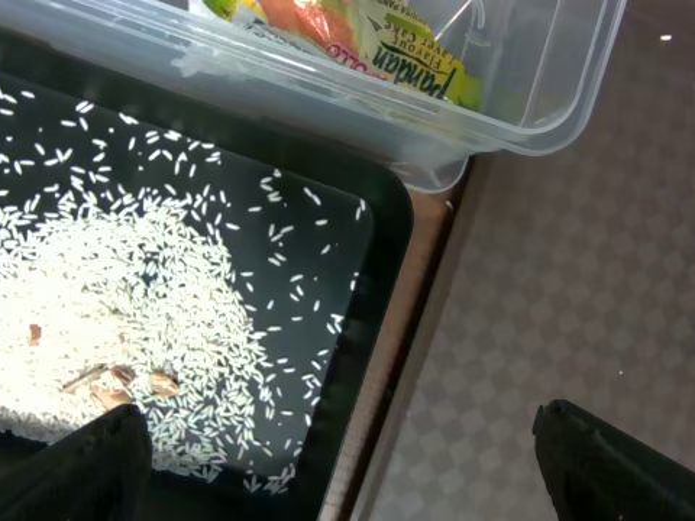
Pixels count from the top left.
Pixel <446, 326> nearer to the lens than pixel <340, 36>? no
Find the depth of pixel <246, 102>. approximately 21.8 cm
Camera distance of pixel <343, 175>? approximately 24.0 cm
